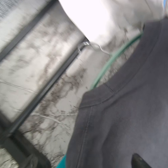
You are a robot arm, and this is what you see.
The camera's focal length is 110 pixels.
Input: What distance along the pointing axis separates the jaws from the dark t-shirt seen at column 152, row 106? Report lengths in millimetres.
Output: 62 mm.
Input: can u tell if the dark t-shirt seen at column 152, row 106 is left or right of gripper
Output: Right.
